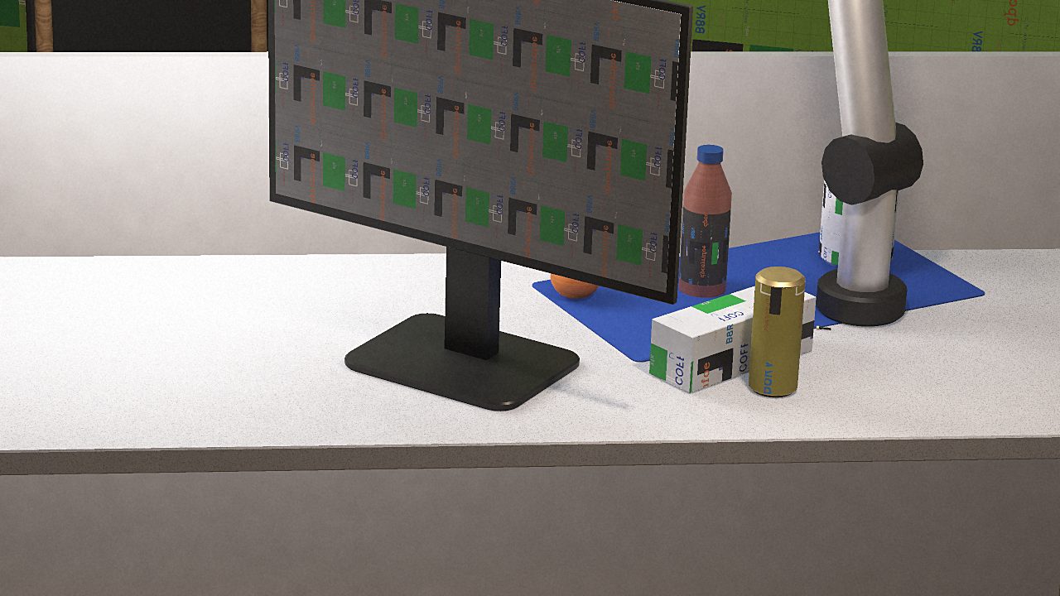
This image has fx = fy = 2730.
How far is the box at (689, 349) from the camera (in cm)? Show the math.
Actual size ≈ 11.5 cm
Edge pixels: (650, 362), (751, 329)
Size in the image = √((751 − 650)² + (362 − 329)²) = 106 px
Depth = focal length × actual size ÷ size in the image = 2730 × 11.5 ÷ 106 = 296.2 cm
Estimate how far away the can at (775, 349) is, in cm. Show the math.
Actual size ≈ 14.2 cm
Edge pixels: (772, 397), (781, 266)
Size in the image = √((781 − 772)² + (397 − 266)²) = 131 px
Depth = focal length × actual size ÷ size in the image = 2730 × 14.2 ÷ 131 = 295.9 cm
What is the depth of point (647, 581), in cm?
387.3
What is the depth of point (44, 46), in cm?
433.0
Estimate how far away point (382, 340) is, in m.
3.022
